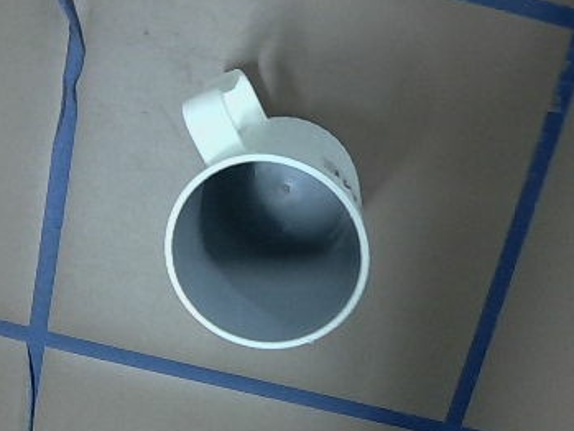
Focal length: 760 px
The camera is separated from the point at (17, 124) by 0.375 m.
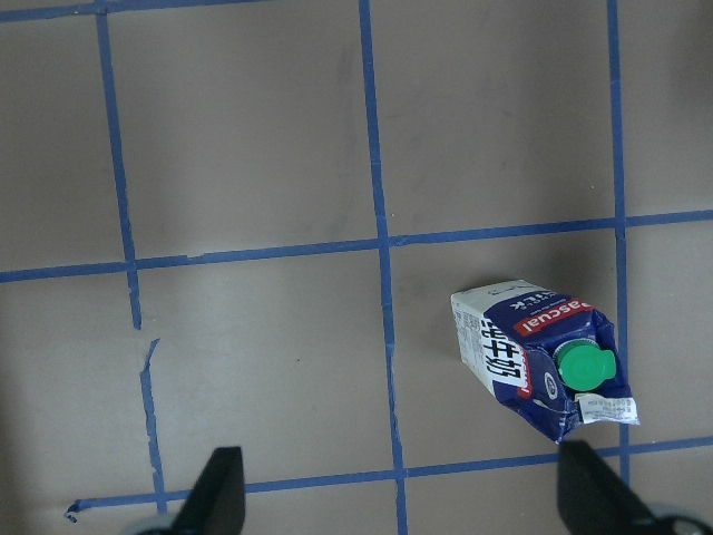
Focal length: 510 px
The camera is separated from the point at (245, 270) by 0.502 m.
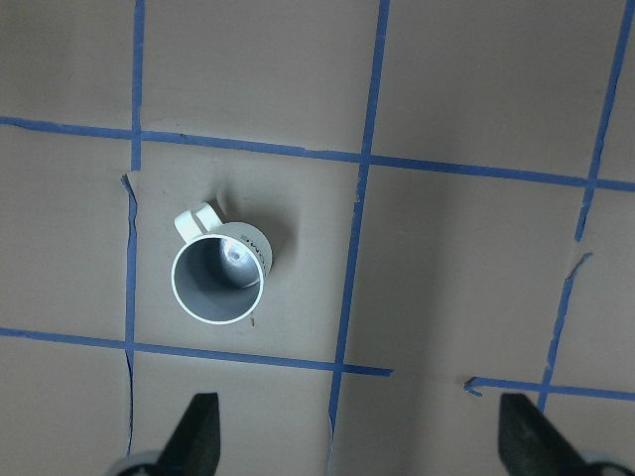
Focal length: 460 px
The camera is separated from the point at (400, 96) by 0.470 m.
